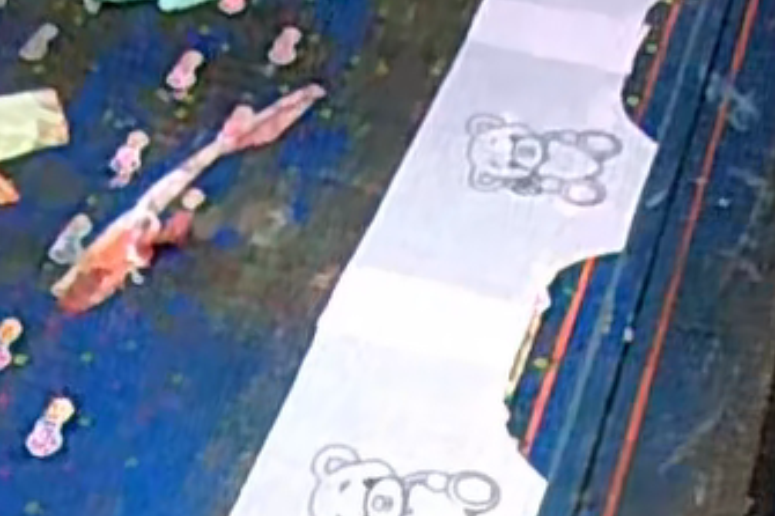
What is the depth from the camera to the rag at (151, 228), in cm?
79.1
